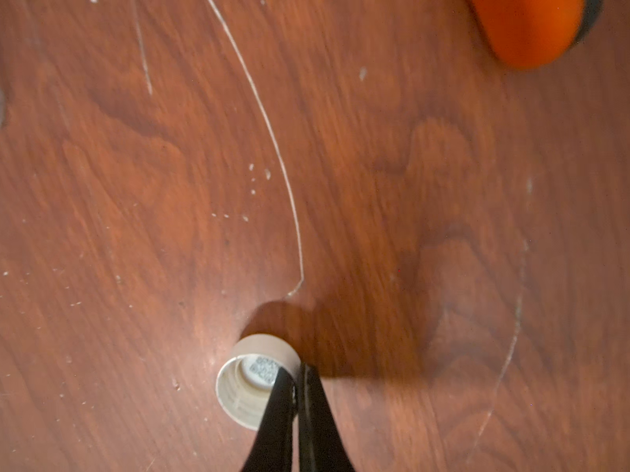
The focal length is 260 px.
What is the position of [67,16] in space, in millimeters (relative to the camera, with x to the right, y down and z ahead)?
(-79, -65, 78)

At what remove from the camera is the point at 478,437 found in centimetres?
9.7

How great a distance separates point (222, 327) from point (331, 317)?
0.139 ft

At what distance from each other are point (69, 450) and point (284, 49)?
0.683 ft

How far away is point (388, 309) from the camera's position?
89mm

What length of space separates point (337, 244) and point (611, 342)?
0.083 meters

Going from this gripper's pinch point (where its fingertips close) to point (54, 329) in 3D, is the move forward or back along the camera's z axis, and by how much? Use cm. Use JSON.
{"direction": "forward", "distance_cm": 1.8}

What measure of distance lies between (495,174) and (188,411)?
142 millimetres

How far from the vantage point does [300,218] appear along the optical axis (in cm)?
8.5

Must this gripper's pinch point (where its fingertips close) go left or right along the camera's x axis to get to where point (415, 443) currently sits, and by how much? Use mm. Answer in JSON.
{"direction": "right", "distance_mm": 42}

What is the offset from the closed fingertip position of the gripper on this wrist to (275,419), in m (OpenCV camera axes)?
(-0.005, -0.004, -0.026)

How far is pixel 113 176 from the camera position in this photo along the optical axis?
9.0 cm

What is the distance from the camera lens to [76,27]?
7.8 centimetres

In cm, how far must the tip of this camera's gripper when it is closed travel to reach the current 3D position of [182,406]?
6.0

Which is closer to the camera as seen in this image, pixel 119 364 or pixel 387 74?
pixel 387 74

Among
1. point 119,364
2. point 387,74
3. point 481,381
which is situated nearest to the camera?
point 387,74

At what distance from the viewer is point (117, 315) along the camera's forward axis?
0.106m

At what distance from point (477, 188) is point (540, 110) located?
0.022m

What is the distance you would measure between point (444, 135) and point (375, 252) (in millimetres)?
36

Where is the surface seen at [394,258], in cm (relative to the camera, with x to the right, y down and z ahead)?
(2.4, 0.6, 8.4)

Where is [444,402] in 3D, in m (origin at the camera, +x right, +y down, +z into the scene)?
(0.044, 0.053, 0.095)

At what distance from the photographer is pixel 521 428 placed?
0.094 metres

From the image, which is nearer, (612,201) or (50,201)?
(612,201)

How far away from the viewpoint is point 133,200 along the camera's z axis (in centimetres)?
9.2

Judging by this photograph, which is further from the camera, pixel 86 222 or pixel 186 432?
pixel 186 432

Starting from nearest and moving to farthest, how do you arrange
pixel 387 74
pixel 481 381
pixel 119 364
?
pixel 387 74 < pixel 481 381 < pixel 119 364

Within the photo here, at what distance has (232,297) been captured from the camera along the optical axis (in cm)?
9.6
